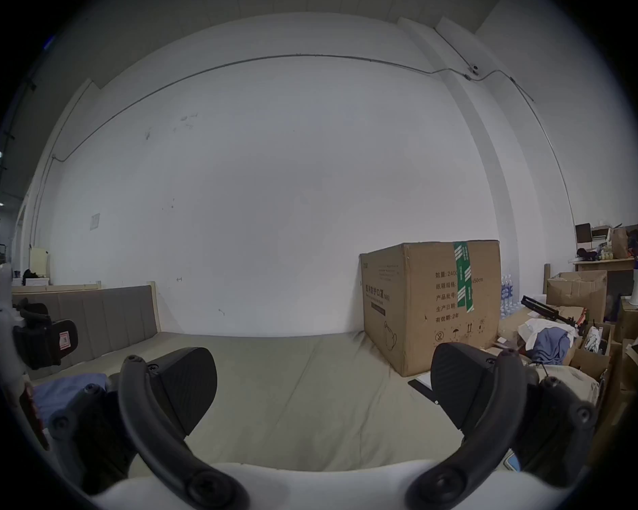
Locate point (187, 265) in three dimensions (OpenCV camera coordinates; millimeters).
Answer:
(-922, 71, 1156)

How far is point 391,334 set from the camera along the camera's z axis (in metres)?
0.72

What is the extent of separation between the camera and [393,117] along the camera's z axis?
1.30 m

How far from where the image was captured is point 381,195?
124.6 cm

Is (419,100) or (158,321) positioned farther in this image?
(419,100)

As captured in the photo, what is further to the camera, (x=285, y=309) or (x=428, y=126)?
(x=428, y=126)

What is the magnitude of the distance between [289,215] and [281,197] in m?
0.14

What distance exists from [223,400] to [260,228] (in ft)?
3.22

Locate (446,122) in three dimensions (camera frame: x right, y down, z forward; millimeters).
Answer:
(1245, -1312, 1328)

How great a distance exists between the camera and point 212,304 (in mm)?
1147

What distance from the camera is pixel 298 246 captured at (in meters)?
1.20

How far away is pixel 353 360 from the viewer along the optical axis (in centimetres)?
76.9

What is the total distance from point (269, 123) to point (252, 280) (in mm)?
1192

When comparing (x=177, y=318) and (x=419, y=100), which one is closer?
(x=177, y=318)

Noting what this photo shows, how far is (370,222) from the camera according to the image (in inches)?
48.49

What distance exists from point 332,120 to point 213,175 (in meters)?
0.99

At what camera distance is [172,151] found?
1.20 metres

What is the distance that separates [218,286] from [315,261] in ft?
2.20

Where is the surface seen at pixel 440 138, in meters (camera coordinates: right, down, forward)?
(1.091, -1.055, 1.309)

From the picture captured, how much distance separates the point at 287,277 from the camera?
1.19 meters

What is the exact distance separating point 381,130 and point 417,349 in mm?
1514
